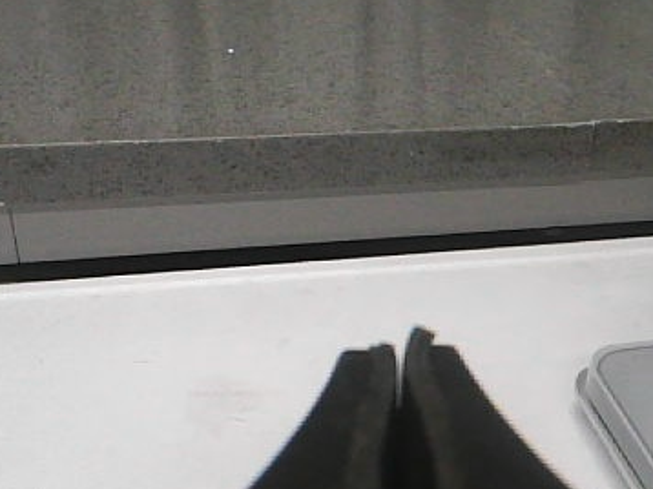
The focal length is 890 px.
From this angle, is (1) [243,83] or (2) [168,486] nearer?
(2) [168,486]

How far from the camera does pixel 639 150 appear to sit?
591mm

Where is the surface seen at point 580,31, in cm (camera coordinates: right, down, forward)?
(21.5, -18.0, 73.6)

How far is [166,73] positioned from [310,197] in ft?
0.48

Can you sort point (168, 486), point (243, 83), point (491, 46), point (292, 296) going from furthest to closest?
point (491, 46) > point (243, 83) > point (292, 296) > point (168, 486)

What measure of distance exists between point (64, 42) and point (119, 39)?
3.9 cm

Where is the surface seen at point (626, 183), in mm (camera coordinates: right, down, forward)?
(212, -43, 618)

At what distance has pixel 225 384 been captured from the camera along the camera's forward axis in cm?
50.4

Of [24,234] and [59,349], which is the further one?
[24,234]

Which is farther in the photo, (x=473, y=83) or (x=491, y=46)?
(x=491, y=46)

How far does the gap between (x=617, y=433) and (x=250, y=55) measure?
388 millimetres

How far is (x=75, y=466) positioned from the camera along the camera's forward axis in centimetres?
45.4

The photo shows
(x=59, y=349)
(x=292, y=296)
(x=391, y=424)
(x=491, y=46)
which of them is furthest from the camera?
(x=491, y=46)

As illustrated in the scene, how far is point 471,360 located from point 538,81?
22.9 cm

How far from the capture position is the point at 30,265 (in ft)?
1.93

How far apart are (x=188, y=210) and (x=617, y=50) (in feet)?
1.20

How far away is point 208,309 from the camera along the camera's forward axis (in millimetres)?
563

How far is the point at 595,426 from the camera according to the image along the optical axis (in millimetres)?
453

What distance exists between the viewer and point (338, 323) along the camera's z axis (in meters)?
0.55

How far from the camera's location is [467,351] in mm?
527

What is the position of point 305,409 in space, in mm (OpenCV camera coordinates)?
(-11, 88, 487)

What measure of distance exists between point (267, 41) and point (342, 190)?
18.1 centimetres

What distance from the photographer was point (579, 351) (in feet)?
1.73
